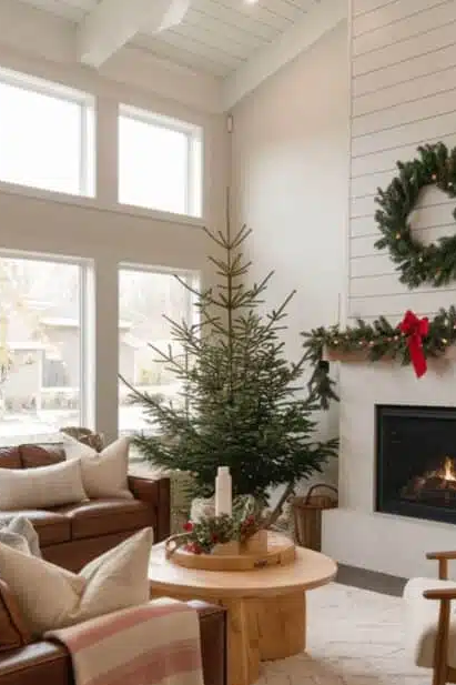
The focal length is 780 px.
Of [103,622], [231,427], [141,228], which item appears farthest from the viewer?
[141,228]

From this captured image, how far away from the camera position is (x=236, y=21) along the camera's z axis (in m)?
6.86

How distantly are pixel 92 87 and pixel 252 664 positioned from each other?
5.00 m

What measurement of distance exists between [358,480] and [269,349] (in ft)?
4.15

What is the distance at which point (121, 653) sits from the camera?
2.24 m

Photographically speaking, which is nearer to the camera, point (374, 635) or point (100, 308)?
point (374, 635)

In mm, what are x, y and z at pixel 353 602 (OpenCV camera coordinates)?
(770, 1594, 4673)

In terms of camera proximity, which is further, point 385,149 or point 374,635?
point 385,149

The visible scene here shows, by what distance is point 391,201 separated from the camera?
5.65 m

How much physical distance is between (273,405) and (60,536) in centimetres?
185

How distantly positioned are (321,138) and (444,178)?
178 centimetres

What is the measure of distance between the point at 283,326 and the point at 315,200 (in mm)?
1152

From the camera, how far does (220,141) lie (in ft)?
25.3

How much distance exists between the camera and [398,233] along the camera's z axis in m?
5.59

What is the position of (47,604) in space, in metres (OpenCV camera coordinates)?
(-0.54, 0.78, 2.29)

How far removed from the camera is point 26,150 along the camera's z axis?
6396mm

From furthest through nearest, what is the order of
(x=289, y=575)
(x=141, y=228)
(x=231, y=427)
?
1. (x=141, y=228)
2. (x=231, y=427)
3. (x=289, y=575)

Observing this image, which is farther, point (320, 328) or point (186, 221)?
point (186, 221)

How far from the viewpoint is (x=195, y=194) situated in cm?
761

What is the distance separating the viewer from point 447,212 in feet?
17.8

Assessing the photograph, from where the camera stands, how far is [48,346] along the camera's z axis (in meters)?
6.49

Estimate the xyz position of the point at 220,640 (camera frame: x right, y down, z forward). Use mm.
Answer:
(-26, 1000, 2556)

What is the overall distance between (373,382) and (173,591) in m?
2.87
